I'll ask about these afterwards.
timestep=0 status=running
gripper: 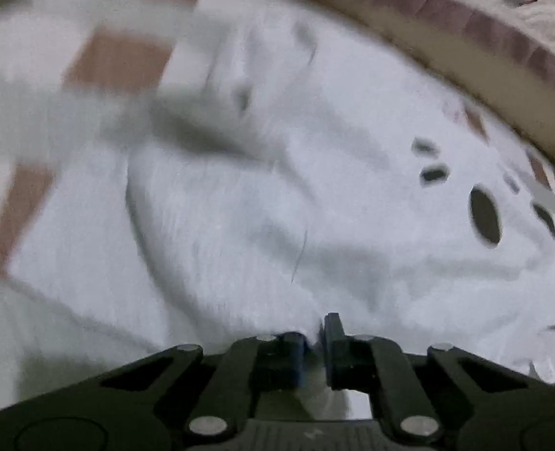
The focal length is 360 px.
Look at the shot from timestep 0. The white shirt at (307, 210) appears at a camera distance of 7.3 inches.
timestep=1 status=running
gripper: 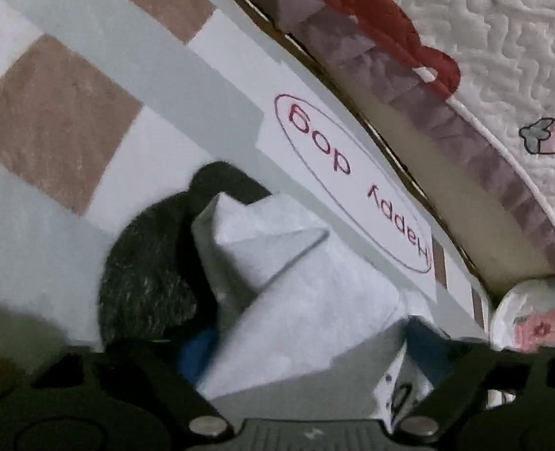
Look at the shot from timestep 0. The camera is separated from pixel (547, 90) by 17.0 inches.
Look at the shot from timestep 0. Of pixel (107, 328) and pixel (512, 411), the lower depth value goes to pixel (512, 411).
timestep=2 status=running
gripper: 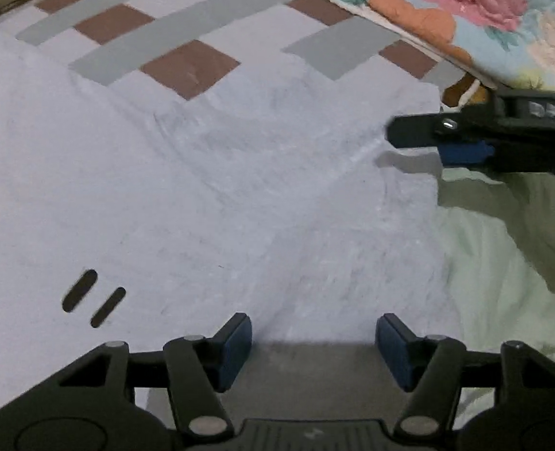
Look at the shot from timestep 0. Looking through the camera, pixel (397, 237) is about 7.4 inches away.
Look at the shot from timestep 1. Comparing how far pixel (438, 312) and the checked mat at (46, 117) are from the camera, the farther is pixel (438, 312).
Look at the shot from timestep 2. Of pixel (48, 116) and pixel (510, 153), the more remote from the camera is pixel (48, 116).
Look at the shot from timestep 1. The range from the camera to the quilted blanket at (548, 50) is 9.9 inches.
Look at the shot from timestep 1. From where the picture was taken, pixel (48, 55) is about 5.1 inches away.
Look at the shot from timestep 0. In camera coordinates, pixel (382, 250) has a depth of 7.2 inches.
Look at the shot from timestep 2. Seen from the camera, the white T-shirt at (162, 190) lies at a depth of 8.9 inches.
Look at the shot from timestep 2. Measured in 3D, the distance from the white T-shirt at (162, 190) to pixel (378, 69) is 10.1 inches.
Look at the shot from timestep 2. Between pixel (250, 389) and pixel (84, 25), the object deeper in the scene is pixel (84, 25).
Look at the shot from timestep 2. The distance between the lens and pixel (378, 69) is 13.5 inches.
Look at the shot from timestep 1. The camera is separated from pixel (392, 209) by 14.3 inches.
